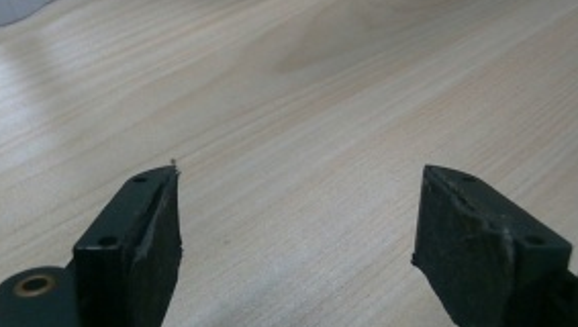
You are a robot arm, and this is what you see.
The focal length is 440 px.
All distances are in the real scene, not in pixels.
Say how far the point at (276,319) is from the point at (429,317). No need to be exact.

45 millimetres

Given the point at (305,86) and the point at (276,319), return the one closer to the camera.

the point at (276,319)

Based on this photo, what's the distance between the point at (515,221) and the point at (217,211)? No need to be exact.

98 millimetres

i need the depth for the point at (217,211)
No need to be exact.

151 millimetres

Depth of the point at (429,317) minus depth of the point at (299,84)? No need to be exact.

-64 millimetres

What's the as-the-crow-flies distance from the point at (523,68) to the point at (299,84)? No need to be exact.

105 millimetres

